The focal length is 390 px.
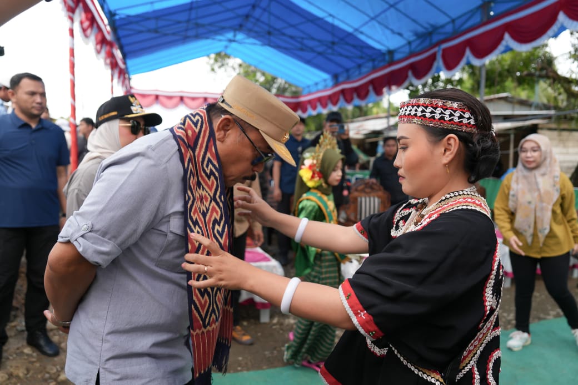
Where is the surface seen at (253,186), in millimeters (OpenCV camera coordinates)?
(-335, -55, 3721)

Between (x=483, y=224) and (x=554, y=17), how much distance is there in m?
5.12

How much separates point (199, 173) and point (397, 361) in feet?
2.90

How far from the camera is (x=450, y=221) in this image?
3.80 feet

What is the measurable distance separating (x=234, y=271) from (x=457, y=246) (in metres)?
0.64

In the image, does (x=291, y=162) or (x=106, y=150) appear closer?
(x=291, y=162)

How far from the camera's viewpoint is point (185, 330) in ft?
4.52

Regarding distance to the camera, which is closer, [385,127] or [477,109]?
[477,109]

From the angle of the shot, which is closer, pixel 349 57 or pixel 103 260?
pixel 103 260

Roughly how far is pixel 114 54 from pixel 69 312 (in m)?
7.12

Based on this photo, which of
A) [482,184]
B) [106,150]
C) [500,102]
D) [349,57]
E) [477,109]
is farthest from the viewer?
[500,102]

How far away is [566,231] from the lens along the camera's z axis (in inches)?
141

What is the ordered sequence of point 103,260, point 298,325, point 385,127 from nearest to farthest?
point 103,260
point 298,325
point 385,127

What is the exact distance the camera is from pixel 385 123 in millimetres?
14789

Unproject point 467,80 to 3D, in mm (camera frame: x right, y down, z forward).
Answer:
(7990, -5032, 17531)

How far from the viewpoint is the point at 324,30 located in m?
9.09

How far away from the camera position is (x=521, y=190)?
3725 mm

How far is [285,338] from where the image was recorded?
156 inches

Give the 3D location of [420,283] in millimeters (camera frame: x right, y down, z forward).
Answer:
(364, 251, 1085)

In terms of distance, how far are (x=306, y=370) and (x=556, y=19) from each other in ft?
16.6

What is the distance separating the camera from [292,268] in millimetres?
5855

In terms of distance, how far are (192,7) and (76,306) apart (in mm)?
8184

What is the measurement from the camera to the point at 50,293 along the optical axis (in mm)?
1200
